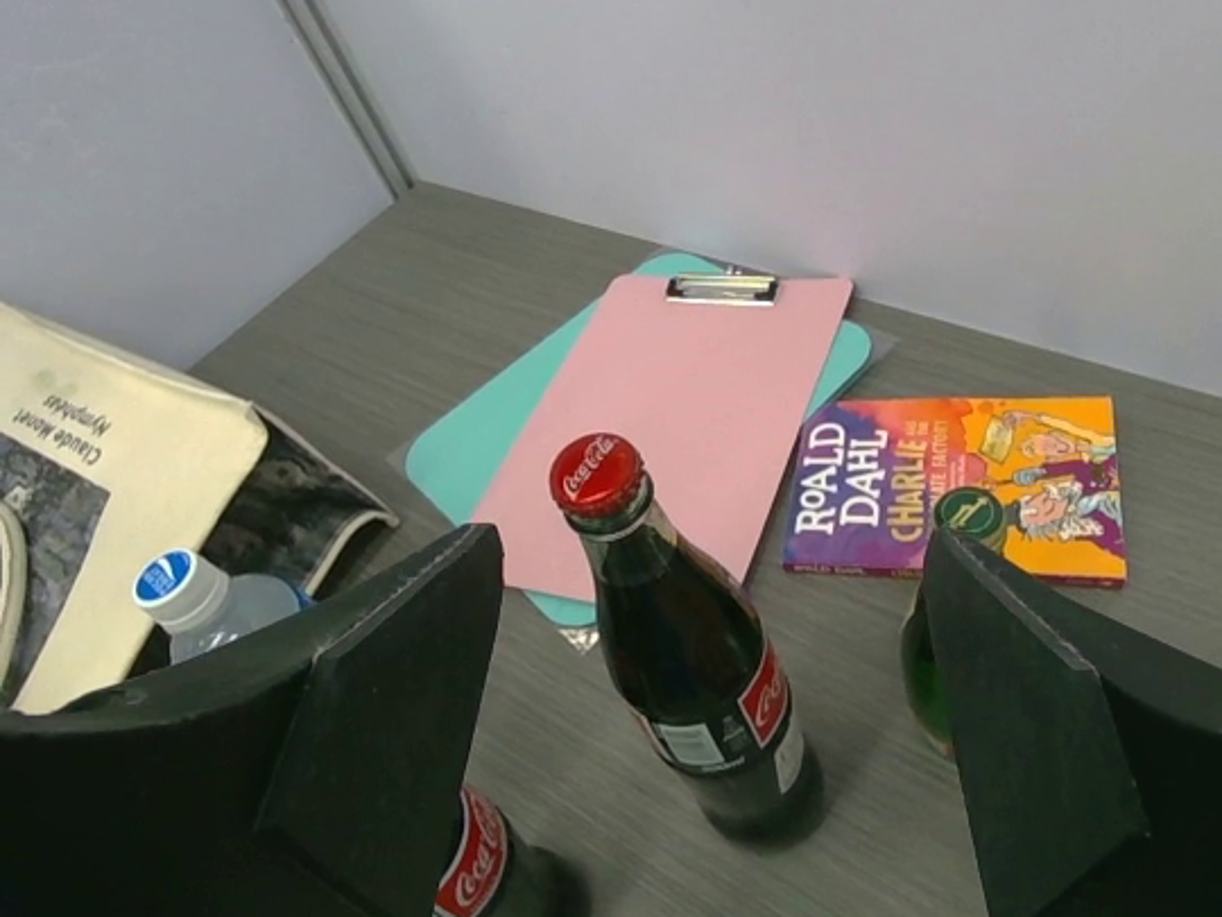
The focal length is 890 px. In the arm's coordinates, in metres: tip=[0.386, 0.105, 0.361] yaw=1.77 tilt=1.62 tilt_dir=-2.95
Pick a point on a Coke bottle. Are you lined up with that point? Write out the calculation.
Coke bottle: pixel (691, 682)
Where the gripper would land if lowered straight down: below the image
Offset right in the image ≈ -0.043 m
Offset up in the image ≈ 0.062 m
Image right, in the arm's axes = (cos(yaw), sin(yaw)) = (cos(1.77), sin(1.77)) = (-0.198, 0.980)
Image up, in the arm's axes = (-sin(yaw), cos(yaw)) = (-0.980, -0.198)
Move = offset right × image right + offset up × image up = -0.043 × (-0.198, 0.980) + 0.062 × (-0.980, -0.198) = (-0.052, -0.054) m
New position = tip + move = (0.386, 0.105) + (-0.052, -0.054) = (0.334, 0.051) m
Length of the move = √((-0.052)² + (-0.054)²) = 0.075 m
Lined up (within 0.02 m)? 0.075 ≥ 0.02, so no
